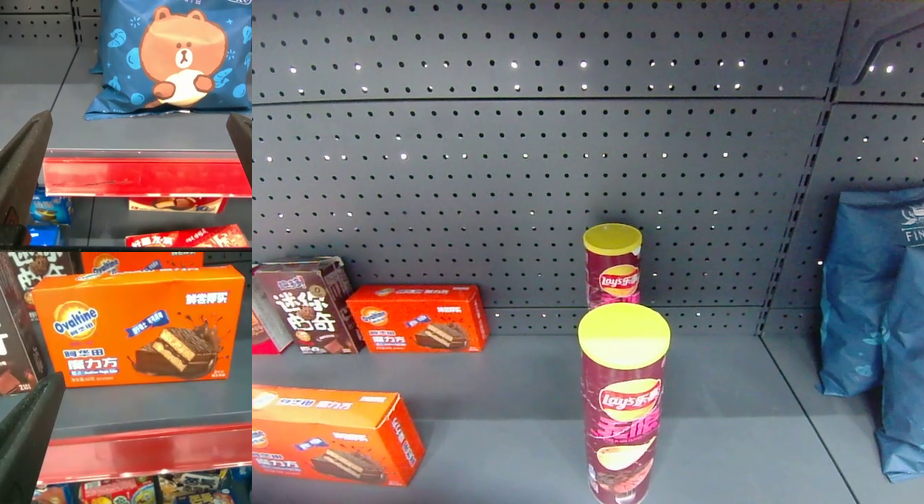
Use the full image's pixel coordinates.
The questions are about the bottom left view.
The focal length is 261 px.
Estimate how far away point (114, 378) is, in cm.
26.5
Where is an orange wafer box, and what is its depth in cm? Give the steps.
Pixel: (137, 324)
Opposite edges: (43, 332), (237, 322)
Span in pixels = sqrt((237 - 43)^2 + (332 - 322)^2) = 194 px
Physical span: about 17.3 cm
Distance = focal length * physical span / span in pixels = 261 * 17.3 / 194 = 23.3 cm
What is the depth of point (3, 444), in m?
0.09
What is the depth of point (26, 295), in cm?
38.2
